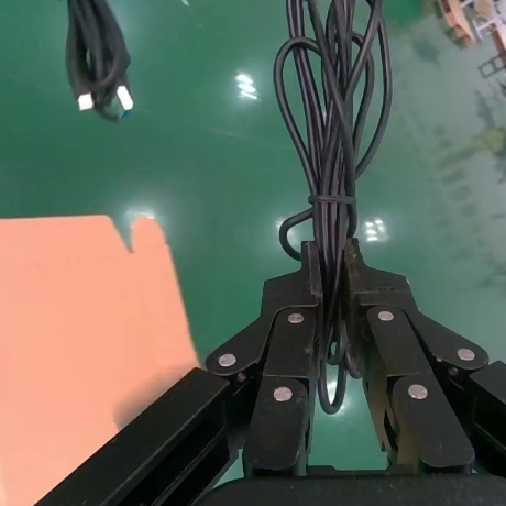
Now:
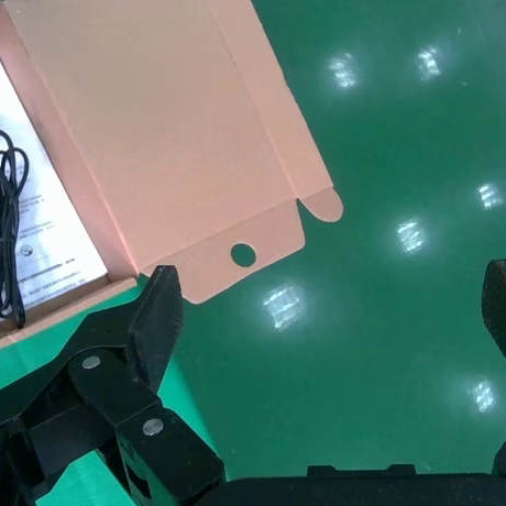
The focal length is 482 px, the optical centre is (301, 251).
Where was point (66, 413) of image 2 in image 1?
on the gripper
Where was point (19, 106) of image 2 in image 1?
out of view
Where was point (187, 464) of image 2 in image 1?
on the gripper
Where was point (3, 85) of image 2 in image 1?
out of view
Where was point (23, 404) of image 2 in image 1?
on the gripper
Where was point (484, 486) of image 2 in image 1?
on the gripper
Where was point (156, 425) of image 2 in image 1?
on the gripper
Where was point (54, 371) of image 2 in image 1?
on the gripper
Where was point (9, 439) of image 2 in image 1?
on the gripper
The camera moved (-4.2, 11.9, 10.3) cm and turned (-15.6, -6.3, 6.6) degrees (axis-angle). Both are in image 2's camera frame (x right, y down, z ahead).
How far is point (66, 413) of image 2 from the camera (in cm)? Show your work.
Same point in image 1: it moves with the camera, so can't triangulate
Depth ≈ 9.4 cm
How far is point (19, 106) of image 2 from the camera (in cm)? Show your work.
Same point in image 1: out of view, so can't triangulate
Depth ≈ 40.1 cm
